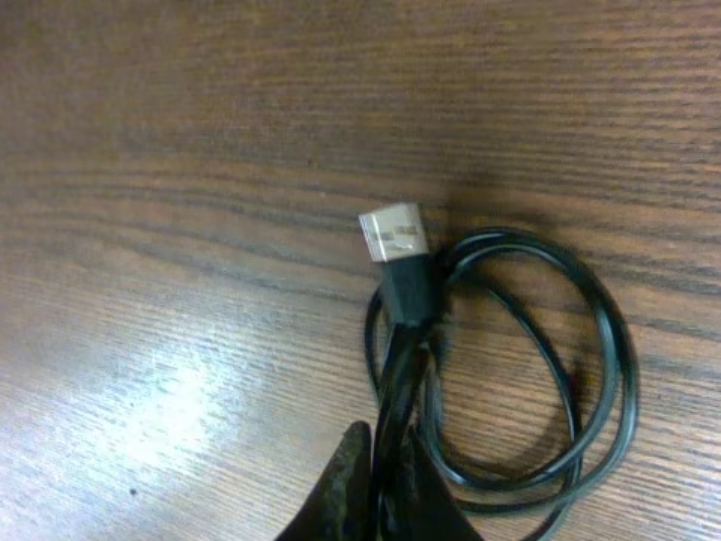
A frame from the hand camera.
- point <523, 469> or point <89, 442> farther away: point <89, 442>
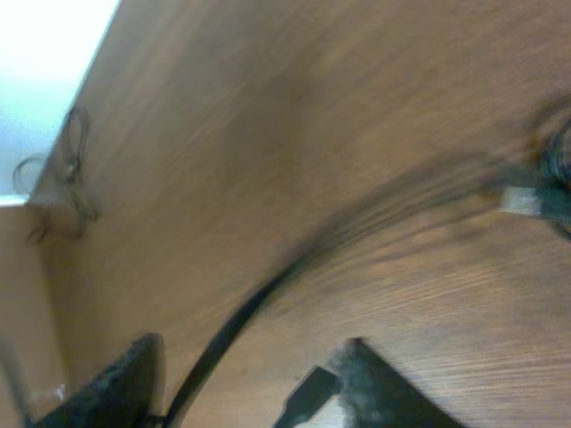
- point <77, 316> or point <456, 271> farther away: point <77, 316>
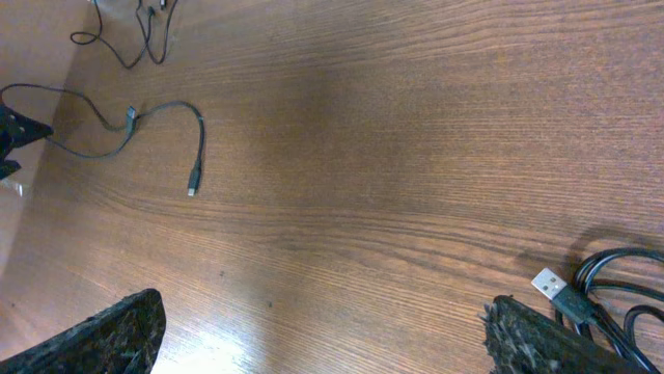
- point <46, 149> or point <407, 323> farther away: point <46, 149>
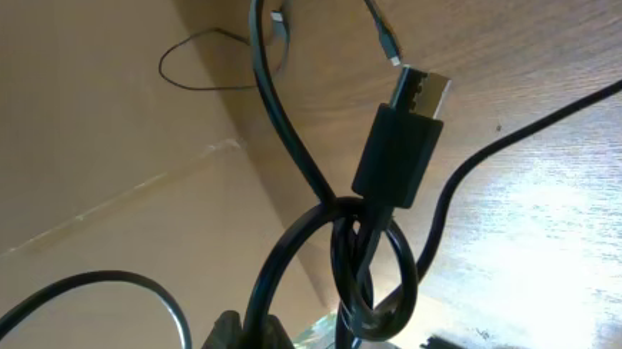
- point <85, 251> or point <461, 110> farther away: point <85, 251>
